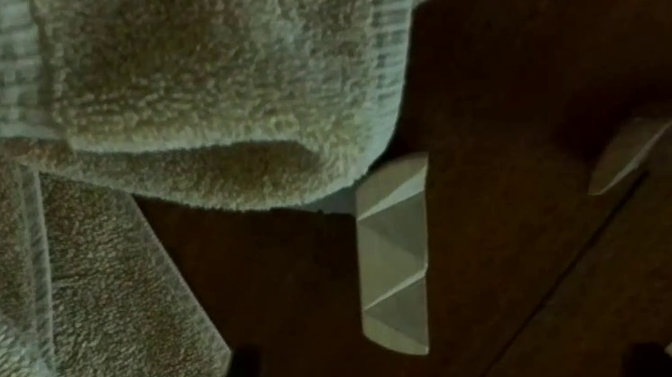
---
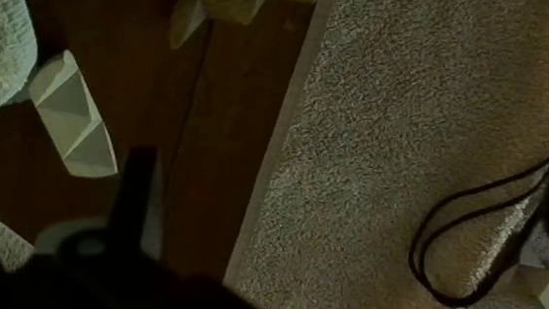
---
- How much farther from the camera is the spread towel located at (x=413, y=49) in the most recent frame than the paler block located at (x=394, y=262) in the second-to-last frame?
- 7.2 in
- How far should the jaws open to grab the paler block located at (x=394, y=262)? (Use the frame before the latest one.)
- 0.9 in
